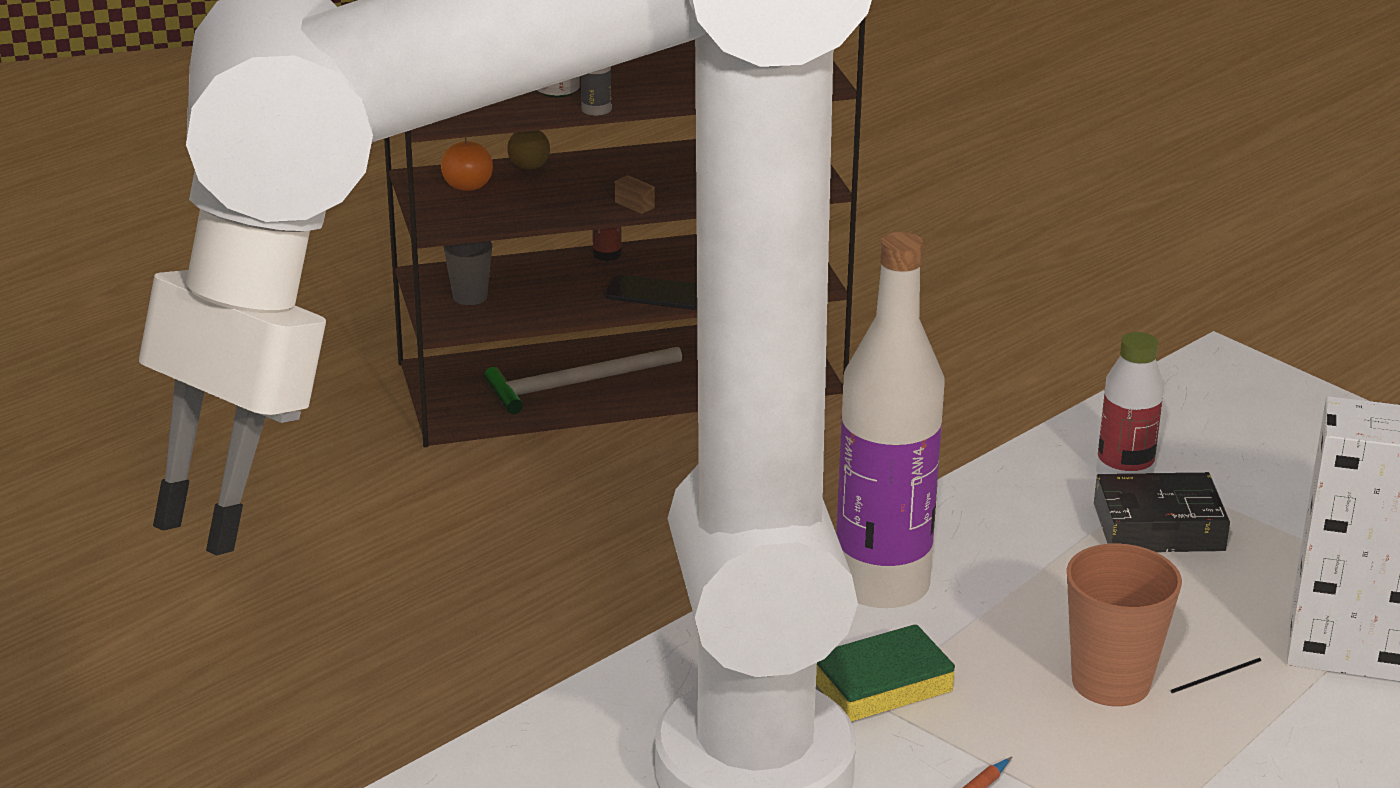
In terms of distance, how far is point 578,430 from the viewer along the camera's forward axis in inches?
147.89

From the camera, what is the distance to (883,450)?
5.885ft

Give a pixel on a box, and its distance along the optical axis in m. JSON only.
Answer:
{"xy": [1162, 511], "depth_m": 1.930}

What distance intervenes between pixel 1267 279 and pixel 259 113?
3.086 metres

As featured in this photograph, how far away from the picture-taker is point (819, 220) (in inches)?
56.98

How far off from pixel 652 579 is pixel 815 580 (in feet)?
6.153

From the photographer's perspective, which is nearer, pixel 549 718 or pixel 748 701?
pixel 748 701

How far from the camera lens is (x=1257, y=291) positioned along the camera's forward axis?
13.692ft

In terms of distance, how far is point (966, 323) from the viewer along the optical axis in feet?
13.336

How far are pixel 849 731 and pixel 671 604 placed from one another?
1.687m

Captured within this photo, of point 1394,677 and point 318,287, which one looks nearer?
point 1394,677

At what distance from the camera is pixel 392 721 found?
10.273ft

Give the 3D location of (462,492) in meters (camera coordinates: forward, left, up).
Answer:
(3.601, 0.357, -0.148)

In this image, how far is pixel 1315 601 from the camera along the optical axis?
1771mm

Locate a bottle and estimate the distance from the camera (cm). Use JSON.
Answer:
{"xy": [891, 440], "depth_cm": 178.8}

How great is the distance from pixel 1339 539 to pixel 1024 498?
32.6 centimetres

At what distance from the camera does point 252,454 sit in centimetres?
149.9

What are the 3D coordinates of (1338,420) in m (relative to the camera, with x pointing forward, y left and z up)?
(1.719, -0.458, -0.019)

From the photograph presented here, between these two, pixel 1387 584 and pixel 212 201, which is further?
pixel 1387 584
